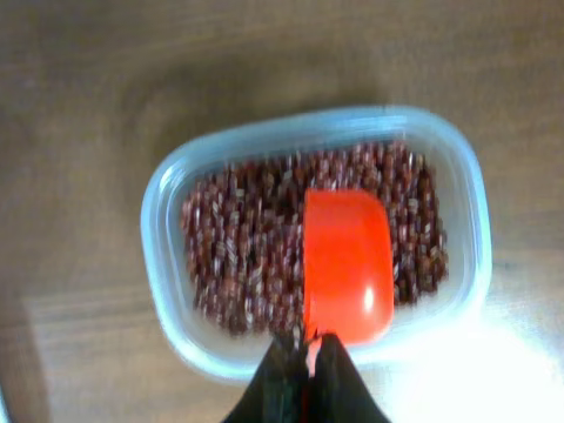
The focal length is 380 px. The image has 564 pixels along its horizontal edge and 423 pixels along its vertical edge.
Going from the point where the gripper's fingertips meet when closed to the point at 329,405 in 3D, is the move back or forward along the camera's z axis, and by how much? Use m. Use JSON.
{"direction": "back", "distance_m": 0.035}

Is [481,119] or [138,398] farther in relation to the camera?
[138,398]

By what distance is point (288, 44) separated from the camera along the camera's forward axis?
243 millimetres

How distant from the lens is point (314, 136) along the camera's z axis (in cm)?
18.4

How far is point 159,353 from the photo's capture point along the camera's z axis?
0.860 ft

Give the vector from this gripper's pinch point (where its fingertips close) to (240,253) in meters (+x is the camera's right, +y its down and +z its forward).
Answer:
(-0.029, -0.013, 0.105)

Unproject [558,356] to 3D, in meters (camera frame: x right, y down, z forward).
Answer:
(0.193, 0.101, 0.248)

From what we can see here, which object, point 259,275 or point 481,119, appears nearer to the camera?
point 259,275

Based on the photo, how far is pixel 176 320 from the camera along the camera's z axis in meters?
0.184

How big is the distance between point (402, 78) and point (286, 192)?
0.114m

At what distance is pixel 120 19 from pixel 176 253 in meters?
0.160

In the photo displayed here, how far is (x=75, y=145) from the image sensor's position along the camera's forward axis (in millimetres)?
255

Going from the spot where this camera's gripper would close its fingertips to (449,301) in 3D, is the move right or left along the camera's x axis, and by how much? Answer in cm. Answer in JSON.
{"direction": "right", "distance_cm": 7.6}

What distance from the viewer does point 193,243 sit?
0.199 m

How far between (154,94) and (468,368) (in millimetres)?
278

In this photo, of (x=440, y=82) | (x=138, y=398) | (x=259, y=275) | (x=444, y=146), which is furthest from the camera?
(x=138, y=398)

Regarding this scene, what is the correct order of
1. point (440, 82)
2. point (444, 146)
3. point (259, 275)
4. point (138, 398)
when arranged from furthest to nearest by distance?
point (138, 398), point (440, 82), point (259, 275), point (444, 146)

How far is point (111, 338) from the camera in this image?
0.863ft

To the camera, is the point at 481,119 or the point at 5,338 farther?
the point at 5,338

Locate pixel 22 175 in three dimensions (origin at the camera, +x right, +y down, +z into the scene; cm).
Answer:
(-16.5, -2.3, 25.8)

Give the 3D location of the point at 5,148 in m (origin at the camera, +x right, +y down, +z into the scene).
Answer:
(-0.176, -0.040, 0.257)

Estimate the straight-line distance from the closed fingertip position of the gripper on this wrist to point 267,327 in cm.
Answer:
11.1

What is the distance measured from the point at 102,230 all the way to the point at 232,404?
0.145m

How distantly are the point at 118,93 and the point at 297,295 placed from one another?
0.172 metres

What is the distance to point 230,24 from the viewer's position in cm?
24.4

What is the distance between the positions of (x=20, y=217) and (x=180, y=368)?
143 mm

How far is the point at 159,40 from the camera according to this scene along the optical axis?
247 mm
